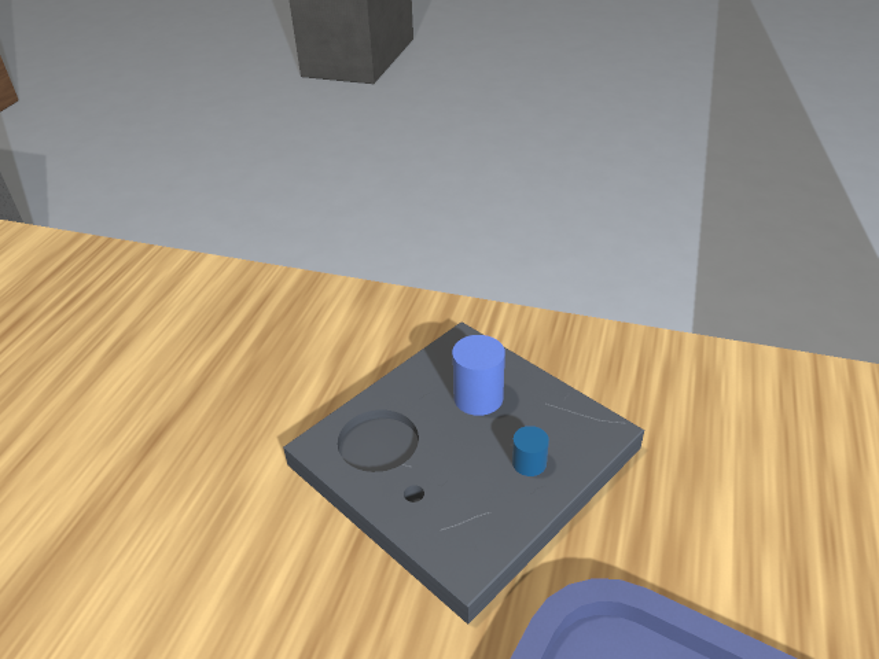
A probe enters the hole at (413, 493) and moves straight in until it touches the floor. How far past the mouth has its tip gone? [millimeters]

7

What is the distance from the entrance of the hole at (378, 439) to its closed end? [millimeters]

5

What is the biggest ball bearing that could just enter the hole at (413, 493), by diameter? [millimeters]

7

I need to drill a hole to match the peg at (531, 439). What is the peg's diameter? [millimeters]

12

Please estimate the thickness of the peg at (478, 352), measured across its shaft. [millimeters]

18

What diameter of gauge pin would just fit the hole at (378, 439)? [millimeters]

29

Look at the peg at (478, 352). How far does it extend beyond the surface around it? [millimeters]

23

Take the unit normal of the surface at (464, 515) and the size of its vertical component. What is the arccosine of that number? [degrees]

0

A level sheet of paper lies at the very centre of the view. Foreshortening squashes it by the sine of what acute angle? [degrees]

41

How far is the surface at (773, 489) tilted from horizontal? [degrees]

0

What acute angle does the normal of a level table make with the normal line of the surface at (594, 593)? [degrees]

1

